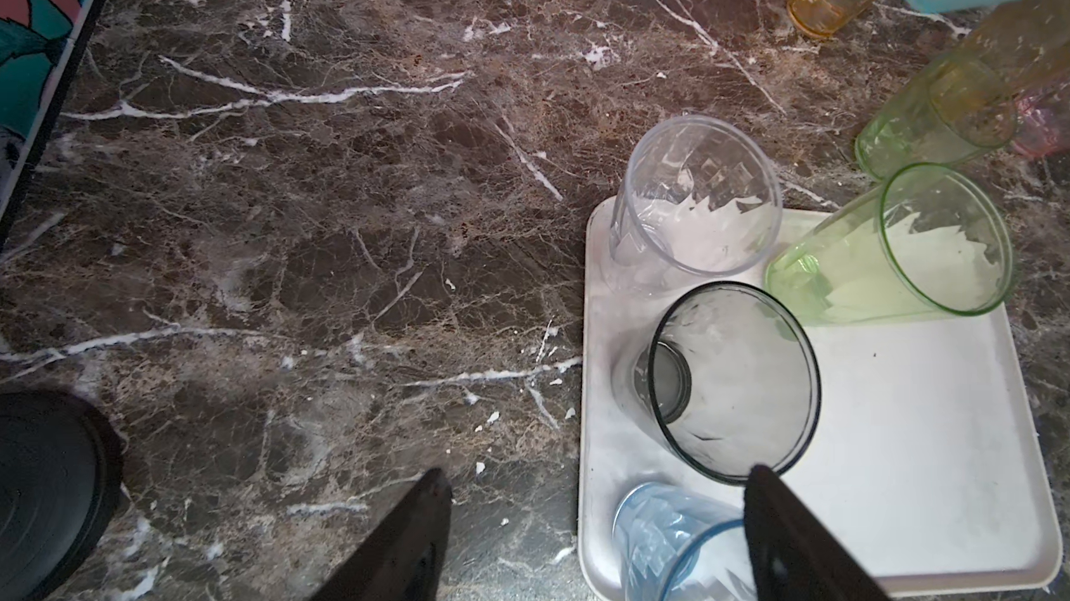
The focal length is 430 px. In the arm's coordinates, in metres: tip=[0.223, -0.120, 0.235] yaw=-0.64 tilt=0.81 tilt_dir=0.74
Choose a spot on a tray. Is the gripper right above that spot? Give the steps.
Tray: pixel (920, 478)
Where the gripper would land: (533, 429)
Gap right in the picture ~ 0.307 m
Gap up in the picture ~ -0.039 m
Picture right, in the arm's axes = (cos(yaw), sin(yaw)) = (cos(-0.64), sin(-0.64)) = (0.802, -0.597)
Picture up, in the arm's axes = (-sin(yaw), cos(yaw)) = (0.597, 0.802)
Move = gap right * picture right + gap up * picture up = 0.307 * (0.802, -0.597) + (-0.039) * (0.597, 0.802) = (0.223, -0.215) m
Target = tip + move = (0.223, -0.120) + (0.223, -0.215) = (0.446, -0.335) m
Distance to move = sqrt(0.223**2 + (-0.215)**2) = 0.310 m
Lined up (within 0.02 m)? 0.310 >= 0.02, so no
